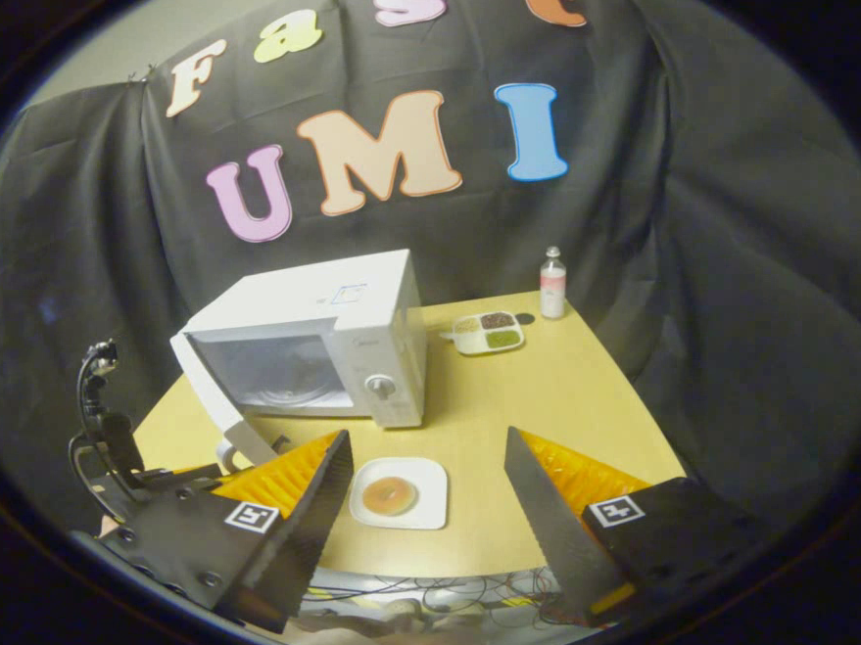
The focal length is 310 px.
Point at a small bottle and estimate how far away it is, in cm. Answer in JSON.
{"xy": [551, 284], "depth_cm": 67.2}
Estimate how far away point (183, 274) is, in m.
0.820
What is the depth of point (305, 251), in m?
0.788
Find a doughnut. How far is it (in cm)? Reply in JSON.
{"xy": [398, 493], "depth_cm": 35.9}
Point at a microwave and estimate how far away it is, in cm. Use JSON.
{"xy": [313, 346], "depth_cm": 68.7}
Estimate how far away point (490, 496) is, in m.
0.353
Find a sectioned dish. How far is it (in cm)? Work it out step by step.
Location: (489, 332)
Opposite edges: (451, 338), (521, 329)
Apparent size = √((521 - 451)² + (338 - 329)²) = 71 px
Actual size ≈ 16.4 cm
Distance from the camera = focal length · actual size / apparent size = 310 · 16.4 / 71 = 71.6 cm
